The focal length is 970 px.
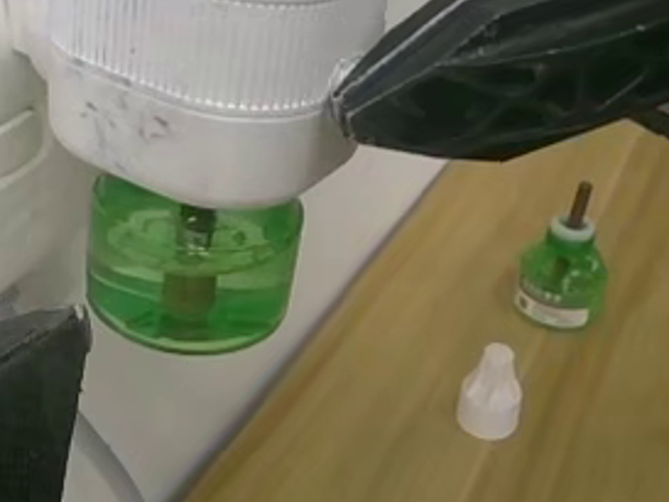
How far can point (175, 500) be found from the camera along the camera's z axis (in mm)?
377

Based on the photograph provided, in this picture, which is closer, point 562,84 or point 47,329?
point 47,329

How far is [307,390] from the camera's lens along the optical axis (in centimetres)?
42.1

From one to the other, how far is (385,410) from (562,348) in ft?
0.309

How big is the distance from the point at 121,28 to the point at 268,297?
0.067 meters

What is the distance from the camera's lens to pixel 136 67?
0.148 meters

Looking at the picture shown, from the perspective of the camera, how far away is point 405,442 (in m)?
0.399

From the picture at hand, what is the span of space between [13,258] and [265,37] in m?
0.093

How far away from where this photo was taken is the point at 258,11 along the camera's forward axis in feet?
0.455

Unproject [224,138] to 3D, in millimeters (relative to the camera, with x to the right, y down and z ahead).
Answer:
(-17, -17, 148)

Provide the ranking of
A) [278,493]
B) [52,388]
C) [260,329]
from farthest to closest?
1. [278,493]
2. [260,329]
3. [52,388]

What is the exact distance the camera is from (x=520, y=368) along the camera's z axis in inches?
17.19

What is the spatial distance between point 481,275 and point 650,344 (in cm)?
8.9

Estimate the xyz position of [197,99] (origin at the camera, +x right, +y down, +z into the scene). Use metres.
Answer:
(-0.020, -0.023, 0.146)

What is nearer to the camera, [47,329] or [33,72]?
[47,329]

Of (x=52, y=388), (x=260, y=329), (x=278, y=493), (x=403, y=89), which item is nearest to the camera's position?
(x=52, y=388)

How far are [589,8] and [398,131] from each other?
0.038m

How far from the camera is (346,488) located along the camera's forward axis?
379 millimetres

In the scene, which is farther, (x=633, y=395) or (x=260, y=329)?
(x=633, y=395)

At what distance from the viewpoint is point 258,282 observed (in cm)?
19.0

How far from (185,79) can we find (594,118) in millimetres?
68

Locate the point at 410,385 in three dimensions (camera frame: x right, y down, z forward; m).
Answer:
(0.034, 0.059, 0.427)

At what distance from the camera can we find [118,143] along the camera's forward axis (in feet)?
0.514
